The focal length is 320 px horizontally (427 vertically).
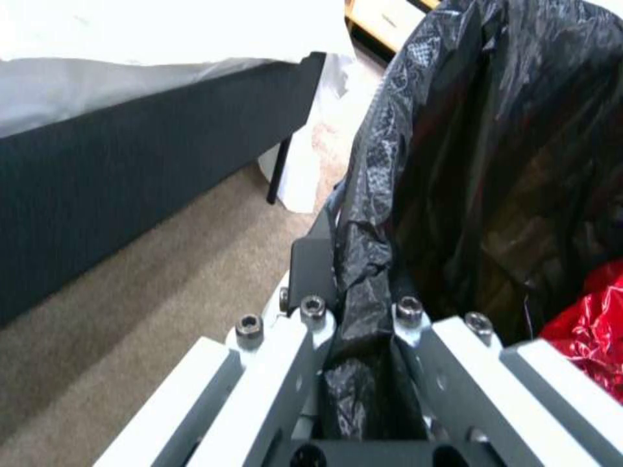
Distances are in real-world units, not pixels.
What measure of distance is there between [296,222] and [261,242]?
0.130 meters

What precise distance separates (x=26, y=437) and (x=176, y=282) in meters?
0.284

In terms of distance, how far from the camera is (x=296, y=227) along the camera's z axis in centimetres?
88.5

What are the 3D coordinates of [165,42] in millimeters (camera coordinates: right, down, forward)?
(-146, -142, 314)

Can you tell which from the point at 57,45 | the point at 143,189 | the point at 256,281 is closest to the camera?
the point at 57,45

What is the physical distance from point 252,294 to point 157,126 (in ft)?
1.216

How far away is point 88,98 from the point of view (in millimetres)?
314

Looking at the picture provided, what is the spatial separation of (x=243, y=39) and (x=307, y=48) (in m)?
0.195

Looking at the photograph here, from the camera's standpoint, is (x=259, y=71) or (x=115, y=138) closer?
(x=115, y=138)

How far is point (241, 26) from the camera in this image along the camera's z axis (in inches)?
16.17

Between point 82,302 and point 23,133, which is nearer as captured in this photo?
point 23,133

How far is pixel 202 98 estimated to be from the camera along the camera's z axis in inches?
17.93

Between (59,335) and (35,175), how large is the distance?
0.315 metres

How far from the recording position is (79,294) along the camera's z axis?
57.1 centimetres

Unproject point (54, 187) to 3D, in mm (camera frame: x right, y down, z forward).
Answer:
(-269, -35, 327)

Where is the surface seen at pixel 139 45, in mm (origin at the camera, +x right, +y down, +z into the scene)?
(-158, -129, 287)

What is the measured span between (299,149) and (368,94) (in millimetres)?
1013

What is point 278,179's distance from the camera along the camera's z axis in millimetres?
876

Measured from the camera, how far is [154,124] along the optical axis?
0.402m

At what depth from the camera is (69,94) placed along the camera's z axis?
0.288 meters

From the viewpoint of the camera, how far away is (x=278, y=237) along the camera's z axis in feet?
2.757

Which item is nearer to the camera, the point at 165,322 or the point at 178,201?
the point at 178,201

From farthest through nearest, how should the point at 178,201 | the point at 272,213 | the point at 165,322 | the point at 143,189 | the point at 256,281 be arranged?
the point at 272,213 > the point at 256,281 > the point at 165,322 > the point at 178,201 > the point at 143,189
